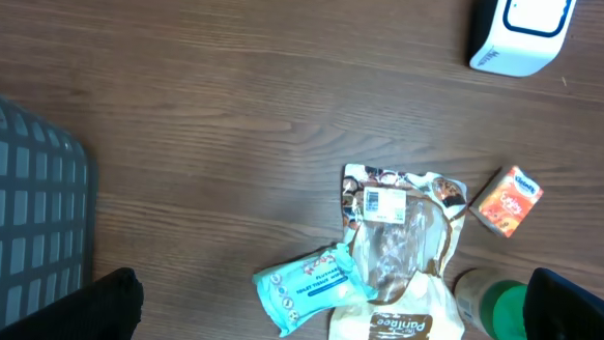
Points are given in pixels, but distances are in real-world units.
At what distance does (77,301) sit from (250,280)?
345 mm

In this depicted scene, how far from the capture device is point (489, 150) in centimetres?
42.9

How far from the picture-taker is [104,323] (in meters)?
0.080

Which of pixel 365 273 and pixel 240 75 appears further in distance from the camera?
pixel 240 75

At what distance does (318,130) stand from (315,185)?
6.9 cm

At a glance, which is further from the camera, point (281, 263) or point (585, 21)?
point (585, 21)

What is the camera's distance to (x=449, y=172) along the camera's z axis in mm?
426

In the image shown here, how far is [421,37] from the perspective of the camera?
0.443 m

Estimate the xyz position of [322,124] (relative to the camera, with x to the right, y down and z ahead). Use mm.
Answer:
(27, -57, 426)

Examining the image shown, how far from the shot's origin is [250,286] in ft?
1.320

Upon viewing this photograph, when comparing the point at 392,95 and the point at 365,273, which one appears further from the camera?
the point at 392,95

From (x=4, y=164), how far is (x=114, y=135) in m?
0.165

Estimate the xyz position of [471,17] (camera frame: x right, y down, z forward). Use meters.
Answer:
(0.232, -0.208, 0.448)

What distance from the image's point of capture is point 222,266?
404 millimetres

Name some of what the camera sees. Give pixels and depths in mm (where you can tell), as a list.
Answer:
- teal packet (306,284): 374 mm
- clear pouch (399,237)
- brown bag (394,326): 375 mm
- small orange box (508,200): 393 mm
- grey grid basket (27,222): 282 mm
- green-lidded jar (499,310): 326 mm

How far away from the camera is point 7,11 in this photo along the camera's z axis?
42.7 cm

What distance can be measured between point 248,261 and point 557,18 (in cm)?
46.0

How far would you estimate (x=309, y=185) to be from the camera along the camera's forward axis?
417 mm
